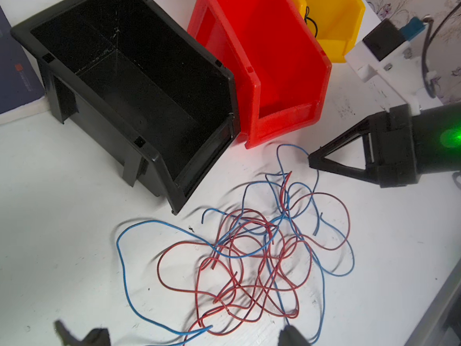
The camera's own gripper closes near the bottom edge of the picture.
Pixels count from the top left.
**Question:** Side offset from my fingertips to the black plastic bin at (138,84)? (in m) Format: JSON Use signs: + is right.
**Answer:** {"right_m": -0.065}

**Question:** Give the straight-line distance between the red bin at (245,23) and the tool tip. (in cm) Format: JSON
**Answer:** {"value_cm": 38.9}

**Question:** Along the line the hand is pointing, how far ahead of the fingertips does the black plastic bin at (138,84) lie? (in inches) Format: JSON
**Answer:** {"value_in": 10.1}

